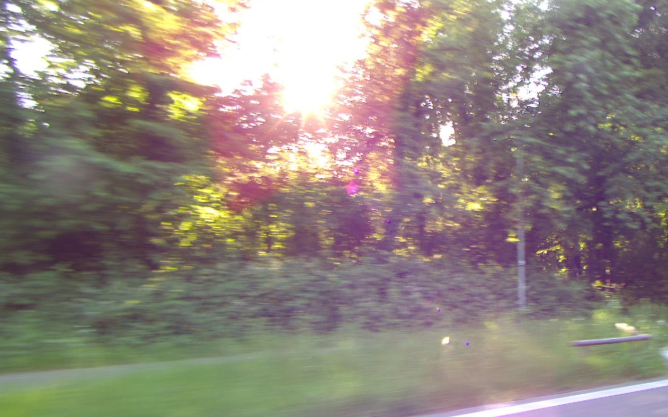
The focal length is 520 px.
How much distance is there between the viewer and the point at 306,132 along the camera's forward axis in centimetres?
1838

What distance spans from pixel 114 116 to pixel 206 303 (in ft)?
22.9

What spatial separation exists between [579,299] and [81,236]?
1455 centimetres

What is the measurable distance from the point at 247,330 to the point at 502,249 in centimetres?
1026

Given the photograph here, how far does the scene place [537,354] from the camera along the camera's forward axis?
661 centimetres

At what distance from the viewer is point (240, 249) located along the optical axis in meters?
16.2

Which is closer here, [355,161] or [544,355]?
[544,355]

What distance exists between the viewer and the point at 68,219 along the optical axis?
38.2ft

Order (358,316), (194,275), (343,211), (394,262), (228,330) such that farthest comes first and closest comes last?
(343,211) > (394,262) > (194,275) > (358,316) > (228,330)

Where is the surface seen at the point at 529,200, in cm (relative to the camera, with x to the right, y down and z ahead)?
(550, -23, 1414)

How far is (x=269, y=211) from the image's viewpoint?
16002 millimetres

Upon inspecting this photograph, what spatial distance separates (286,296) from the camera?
12.8m

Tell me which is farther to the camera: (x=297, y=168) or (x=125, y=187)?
(x=297, y=168)

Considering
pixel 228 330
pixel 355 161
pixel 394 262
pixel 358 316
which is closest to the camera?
pixel 228 330

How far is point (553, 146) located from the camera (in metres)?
14.9

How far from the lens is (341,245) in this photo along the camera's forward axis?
61.8 feet

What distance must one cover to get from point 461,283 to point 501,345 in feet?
24.6

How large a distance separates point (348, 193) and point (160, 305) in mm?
5735

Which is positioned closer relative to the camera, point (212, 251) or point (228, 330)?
point (228, 330)

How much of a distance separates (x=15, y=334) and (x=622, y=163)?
58.8ft

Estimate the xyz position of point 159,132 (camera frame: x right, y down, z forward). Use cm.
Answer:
(-386, -162, 1259)

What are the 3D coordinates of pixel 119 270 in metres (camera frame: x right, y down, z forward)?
(-5.04, 1.47, 13.24)

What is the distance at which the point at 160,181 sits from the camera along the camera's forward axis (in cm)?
1246
